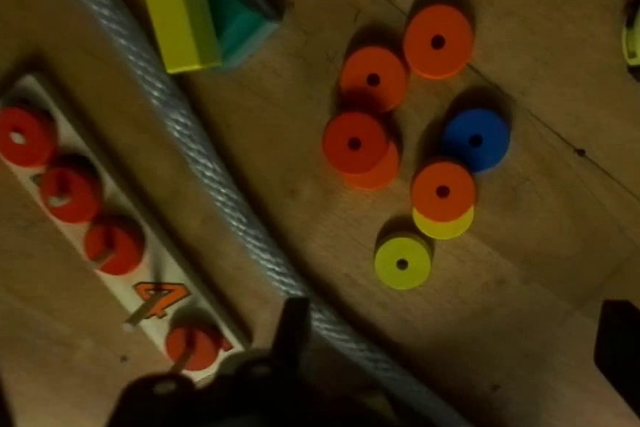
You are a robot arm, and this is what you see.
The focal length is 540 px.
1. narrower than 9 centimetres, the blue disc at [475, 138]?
Yes.
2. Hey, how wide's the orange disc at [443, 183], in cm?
Around 3.6 centimetres.
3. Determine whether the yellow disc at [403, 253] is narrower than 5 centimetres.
Yes.
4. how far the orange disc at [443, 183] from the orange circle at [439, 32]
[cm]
Around 7.9 centimetres.
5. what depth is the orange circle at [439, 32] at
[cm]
Around 27.9 centimetres.
